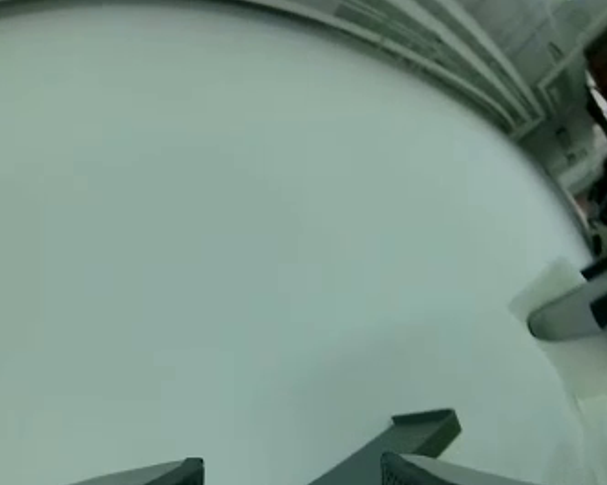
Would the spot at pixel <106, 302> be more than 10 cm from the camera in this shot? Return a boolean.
True
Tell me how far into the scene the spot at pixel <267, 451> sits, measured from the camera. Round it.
19 cm.
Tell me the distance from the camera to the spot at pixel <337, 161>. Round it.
50 cm.
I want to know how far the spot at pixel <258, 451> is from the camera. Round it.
19 cm.
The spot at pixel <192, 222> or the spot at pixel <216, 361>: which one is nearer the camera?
The spot at pixel <216, 361>.
